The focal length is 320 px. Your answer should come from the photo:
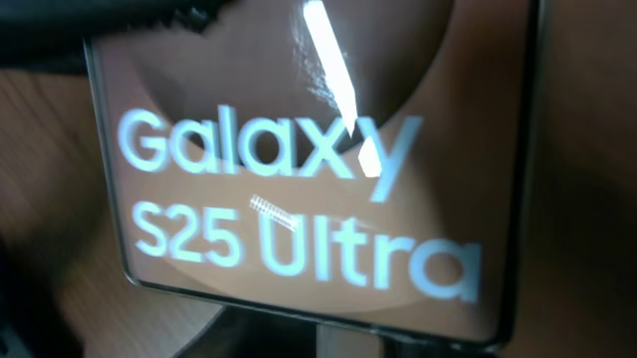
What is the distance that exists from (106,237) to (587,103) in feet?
1.46

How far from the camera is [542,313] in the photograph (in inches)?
9.06

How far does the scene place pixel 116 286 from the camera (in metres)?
0.29

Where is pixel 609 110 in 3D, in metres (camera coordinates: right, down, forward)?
(0.245, -0.056, 0.267)

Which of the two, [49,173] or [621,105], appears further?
[49,173]

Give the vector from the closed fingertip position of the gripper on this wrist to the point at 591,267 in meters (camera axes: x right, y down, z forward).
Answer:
(0.203, 0.031, 0.140)

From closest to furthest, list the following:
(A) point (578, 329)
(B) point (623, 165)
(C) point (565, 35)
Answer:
(A) point (578, 329) → (B) point (623, 165) → (C) point (565, 35)

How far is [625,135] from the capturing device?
0.849ft

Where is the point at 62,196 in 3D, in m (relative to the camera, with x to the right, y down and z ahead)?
(-0.257, 0.019, 0.324)

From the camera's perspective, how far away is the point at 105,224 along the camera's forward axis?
0.31m

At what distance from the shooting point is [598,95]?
27.2cm

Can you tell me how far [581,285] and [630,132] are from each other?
0.437ft

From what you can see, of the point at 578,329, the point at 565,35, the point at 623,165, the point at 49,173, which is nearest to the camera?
the point at 578,329

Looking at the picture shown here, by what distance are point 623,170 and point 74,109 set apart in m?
0.53

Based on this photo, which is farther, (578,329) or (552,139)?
(552,139)

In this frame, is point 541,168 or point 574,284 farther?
point 541,168

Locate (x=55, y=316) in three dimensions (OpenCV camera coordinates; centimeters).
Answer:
(-23.3, 12.5, 28.6)

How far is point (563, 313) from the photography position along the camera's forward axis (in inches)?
8.98

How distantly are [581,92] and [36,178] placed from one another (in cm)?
53.2

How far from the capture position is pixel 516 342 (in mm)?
228

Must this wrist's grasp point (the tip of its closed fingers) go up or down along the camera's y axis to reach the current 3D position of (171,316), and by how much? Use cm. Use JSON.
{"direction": "down", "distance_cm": 8.3}

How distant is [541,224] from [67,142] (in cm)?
46.0

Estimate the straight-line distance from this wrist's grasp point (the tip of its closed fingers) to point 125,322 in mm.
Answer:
259

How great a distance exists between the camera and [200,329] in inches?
10.40

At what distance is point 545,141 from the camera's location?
267 mm

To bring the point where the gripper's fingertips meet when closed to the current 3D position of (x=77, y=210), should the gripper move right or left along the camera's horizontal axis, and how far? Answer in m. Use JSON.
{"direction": "left", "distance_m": 0.236}
